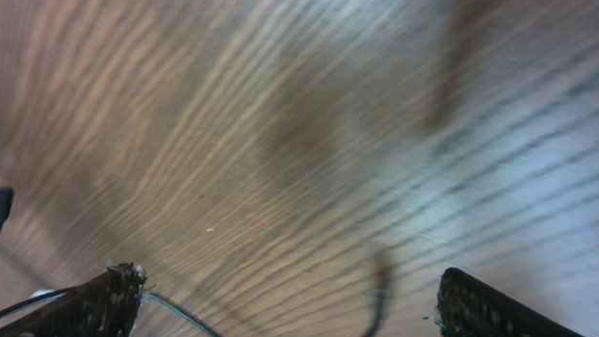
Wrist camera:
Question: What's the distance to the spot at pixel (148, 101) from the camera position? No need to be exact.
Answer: 16 cm

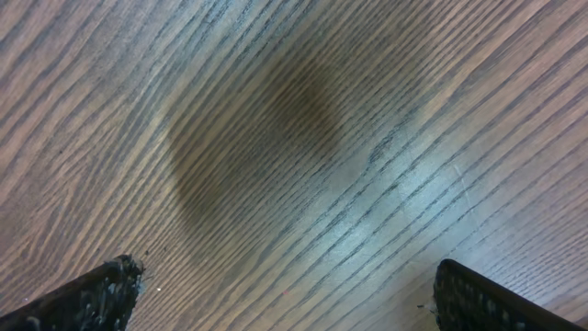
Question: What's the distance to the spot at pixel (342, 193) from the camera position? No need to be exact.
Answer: 15 cm

